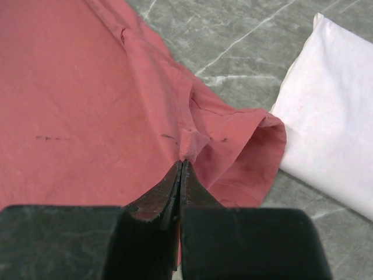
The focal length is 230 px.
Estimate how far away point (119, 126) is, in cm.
31.7
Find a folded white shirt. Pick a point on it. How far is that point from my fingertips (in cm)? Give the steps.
Where the fingertips would meet: at (182, 167), depth ~ 14.9 cm
Folded white shirt: at (331, 128), depth ~ 27.8 cm
Forward = object depth - fingertip depth = 27.8 - 14.9 = 12.9 cm
Right of the fingertips ~ 17.8 cm
Down from the fingertips ~ -3.2 cm
Total distance = sqrt(forward**2 + right**2 + down**2) = sqrt(12.9**2 + 17.8**2 + (-3.2)**2) = 22.2 cm
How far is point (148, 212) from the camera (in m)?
0.071
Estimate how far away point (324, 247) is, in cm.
28.3
